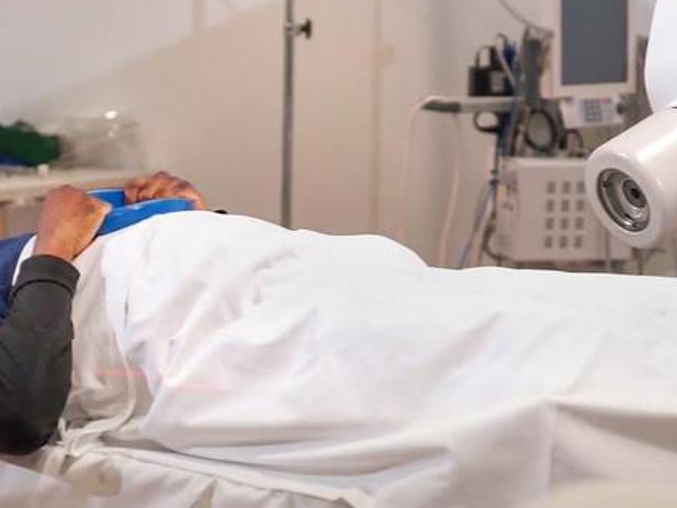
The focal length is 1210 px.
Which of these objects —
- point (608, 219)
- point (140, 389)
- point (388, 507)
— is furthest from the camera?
point (140, 389)

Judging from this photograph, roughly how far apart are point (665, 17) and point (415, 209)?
7.09ft

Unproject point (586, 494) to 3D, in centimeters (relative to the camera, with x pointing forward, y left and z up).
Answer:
(48, -10, -10)

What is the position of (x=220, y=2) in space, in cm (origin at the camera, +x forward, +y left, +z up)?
(285, 27, 59)

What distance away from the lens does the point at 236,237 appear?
1.51 meters

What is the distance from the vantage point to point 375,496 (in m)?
1.19

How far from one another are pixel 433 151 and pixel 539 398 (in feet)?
6.19

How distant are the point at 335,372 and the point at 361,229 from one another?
5.20 feet

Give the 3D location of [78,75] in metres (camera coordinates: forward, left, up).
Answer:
(2.76, 0.58, 0.40)

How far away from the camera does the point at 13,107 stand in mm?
2835

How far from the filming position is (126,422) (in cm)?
138

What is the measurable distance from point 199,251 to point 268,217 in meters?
1.14

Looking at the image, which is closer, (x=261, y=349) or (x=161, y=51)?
(x=261, y=349)

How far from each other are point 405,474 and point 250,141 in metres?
1.73

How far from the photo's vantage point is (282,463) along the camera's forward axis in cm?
126

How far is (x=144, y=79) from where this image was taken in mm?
2774

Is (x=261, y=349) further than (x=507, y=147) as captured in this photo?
No

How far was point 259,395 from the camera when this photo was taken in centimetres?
129

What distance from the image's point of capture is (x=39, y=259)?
144cm

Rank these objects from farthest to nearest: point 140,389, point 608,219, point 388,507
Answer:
point 140,389 > point 388,507 > point 608,219

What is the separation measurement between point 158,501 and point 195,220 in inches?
15.5

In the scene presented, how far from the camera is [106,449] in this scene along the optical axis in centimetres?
135

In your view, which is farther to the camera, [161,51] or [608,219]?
[161,51]
